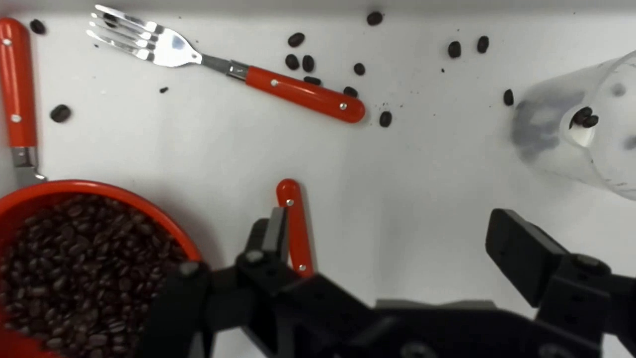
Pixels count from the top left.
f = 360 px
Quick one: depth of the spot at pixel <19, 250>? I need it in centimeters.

24.6 centimeters

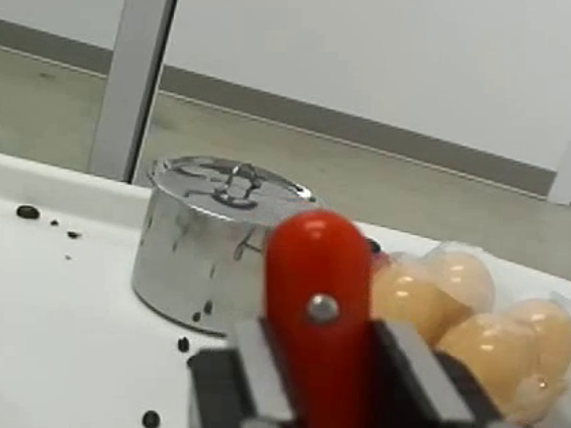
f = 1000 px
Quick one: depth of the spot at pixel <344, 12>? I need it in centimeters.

302.9 centimeters

